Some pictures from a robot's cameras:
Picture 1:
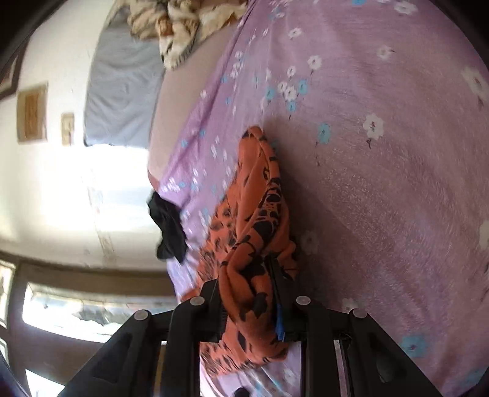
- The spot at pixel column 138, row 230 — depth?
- 110.7 centimeters
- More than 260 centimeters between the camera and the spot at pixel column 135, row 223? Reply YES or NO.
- NO
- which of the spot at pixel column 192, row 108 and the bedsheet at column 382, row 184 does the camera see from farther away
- The spot at pixel column 192, row 108
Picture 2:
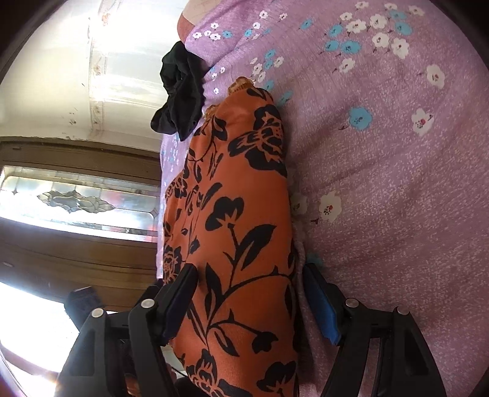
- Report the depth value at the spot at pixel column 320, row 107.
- 11.8 centimeters
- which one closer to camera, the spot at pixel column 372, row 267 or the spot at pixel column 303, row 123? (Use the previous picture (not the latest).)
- The spot at pixel column 372, row 267
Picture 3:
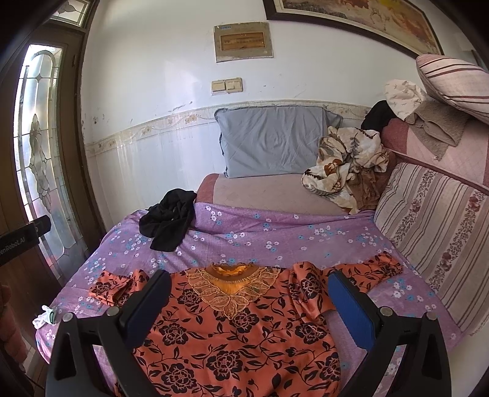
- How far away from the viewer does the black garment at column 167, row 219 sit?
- 78.8 centimeters
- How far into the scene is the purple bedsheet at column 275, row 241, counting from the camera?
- 70.0 centimeters
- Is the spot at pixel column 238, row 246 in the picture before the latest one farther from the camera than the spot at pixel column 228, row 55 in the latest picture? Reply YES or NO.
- NO
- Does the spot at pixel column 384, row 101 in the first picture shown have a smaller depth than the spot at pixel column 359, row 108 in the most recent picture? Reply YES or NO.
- YES
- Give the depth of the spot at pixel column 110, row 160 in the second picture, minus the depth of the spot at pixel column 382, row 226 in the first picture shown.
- 78.1 centimeters
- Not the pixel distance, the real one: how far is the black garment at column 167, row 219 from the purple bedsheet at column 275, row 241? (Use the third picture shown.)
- 47.5 centimeters
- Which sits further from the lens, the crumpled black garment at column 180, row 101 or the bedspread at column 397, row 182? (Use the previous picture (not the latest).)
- The crumpled black garment
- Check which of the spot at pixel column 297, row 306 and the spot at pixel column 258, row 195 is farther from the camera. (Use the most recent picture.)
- The spot at pixel column 258, row 195
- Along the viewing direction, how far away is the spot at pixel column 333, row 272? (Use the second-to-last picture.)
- 9.9 centimeters
